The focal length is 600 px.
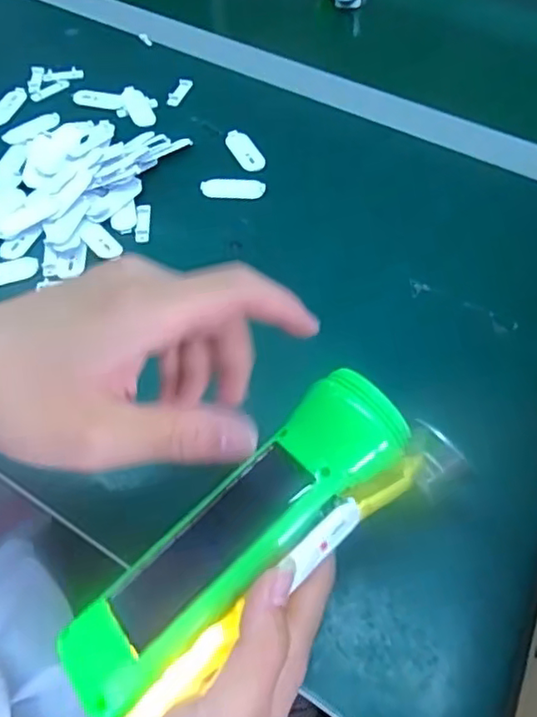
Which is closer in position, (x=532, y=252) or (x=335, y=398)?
(x=335, y=398)

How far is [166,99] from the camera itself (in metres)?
0.53

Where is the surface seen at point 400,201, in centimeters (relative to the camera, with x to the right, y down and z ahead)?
(10.6, -12.9, 46.6)

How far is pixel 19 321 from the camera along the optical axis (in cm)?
22.2

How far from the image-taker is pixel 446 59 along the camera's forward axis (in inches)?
25.34

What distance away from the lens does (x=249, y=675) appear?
0.23m

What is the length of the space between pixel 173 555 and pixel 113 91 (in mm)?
442

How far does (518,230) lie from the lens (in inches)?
17.24

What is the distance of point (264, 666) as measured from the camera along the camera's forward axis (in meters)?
0.23

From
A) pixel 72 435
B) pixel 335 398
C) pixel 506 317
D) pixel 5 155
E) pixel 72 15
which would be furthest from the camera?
pixel 72 15

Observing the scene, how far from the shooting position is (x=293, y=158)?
496mm

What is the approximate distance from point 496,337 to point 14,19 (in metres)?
0.61

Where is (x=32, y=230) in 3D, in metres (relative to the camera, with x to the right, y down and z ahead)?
(-0.178, -0.100, 0.449)

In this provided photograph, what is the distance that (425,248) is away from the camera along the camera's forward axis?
1.469ft

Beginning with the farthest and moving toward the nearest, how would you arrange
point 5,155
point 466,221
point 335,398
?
point 5,155 → point 466,221 → point 335,398

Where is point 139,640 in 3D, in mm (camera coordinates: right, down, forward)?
(-48, 103, 240)

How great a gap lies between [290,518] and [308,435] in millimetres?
36

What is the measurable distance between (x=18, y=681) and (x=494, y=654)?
0.27 meters

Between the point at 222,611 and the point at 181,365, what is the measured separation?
0.10 metres

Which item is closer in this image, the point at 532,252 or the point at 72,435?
the point at 72,435

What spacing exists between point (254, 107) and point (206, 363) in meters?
0.35

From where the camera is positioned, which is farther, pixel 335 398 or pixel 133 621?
pixel 335 398

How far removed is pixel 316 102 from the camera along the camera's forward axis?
1.720 feet
